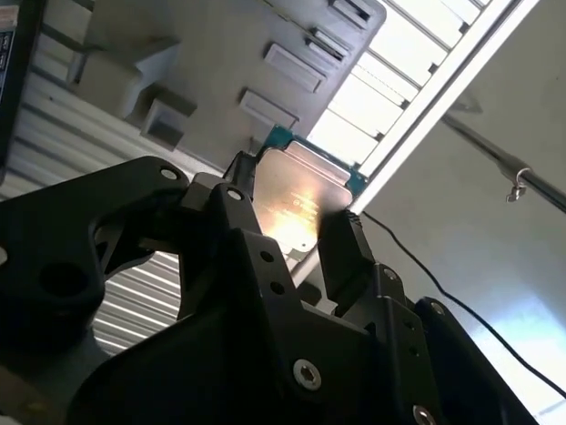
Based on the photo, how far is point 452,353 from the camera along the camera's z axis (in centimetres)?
9.8

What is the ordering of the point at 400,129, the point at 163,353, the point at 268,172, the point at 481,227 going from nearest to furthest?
the point at 163,353, the point at 268,172, the point at 400,129, the point at 481,227

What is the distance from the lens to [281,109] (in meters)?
0.344

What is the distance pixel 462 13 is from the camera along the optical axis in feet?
1.032

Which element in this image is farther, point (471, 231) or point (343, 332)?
point (471, 231)

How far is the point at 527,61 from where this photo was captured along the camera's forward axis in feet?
3.702

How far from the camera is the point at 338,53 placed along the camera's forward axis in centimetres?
30.4

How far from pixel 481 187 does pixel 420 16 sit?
122.9 centimetres

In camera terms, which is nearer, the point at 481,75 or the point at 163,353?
the point at 163,353

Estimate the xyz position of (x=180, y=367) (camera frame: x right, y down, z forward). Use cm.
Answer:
(-1.8, 2.7, 6.3)

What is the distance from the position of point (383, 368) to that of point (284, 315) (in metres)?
0.025

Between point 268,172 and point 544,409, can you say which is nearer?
point 268,172

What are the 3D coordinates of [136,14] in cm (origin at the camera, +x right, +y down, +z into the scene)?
(-12.6, -17.1, 30.6)

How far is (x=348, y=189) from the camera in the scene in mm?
145

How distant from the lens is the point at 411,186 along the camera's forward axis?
1363 millimetres

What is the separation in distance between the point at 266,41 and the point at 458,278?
158.3 centimetres

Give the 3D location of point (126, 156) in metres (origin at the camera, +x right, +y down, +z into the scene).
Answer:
(-0.166, -0.059, 0.381)

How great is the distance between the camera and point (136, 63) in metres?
0.218

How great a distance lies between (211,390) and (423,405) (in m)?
0.041

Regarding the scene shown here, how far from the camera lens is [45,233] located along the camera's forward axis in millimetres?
68

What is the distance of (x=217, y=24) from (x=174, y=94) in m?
0.075

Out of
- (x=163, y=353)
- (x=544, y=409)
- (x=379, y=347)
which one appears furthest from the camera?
(x=544, y=409)

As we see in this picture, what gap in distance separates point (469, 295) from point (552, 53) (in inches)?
41.06
